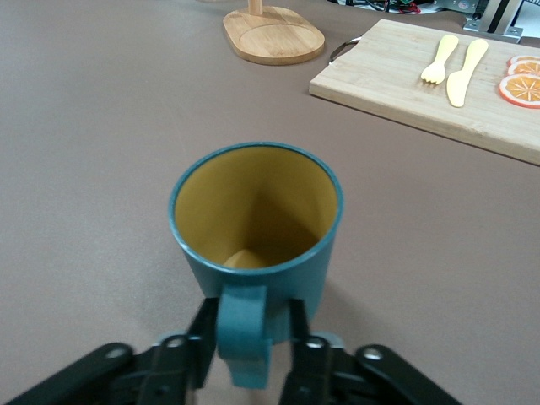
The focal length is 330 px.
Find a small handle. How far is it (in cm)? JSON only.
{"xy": [245, 348], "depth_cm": 12.6}
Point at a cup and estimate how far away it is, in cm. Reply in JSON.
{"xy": [256, 208], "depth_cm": 20.2}
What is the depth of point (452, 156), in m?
0.32
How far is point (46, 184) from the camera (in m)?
0.30
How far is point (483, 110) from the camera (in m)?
0.34
